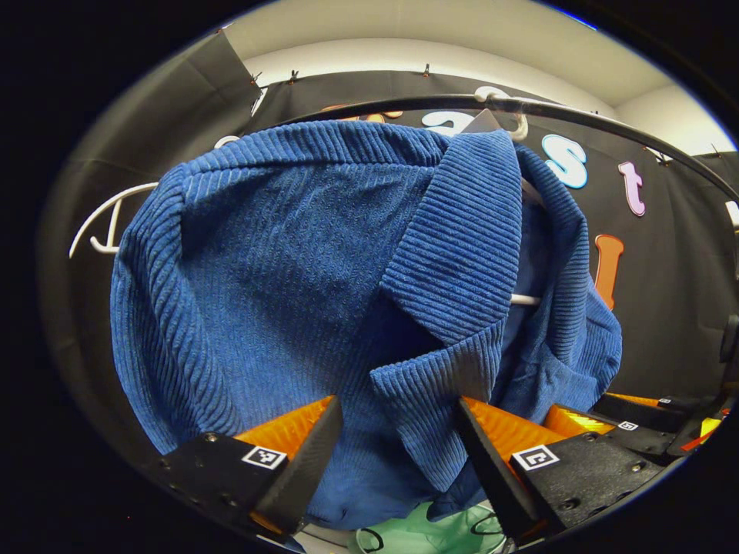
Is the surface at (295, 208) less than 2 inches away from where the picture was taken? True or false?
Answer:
False
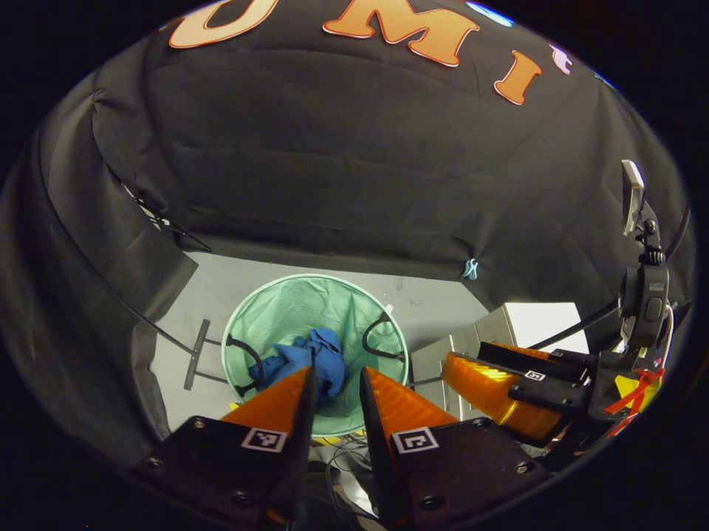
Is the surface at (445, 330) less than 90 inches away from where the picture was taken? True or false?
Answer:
True
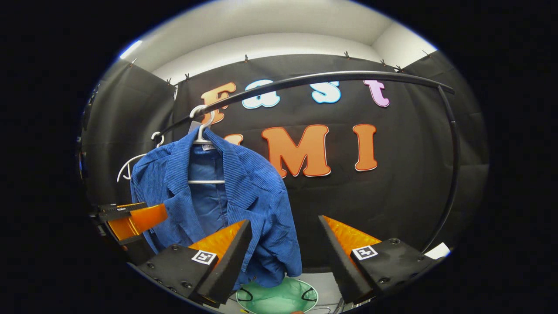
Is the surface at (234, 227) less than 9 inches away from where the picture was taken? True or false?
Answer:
True
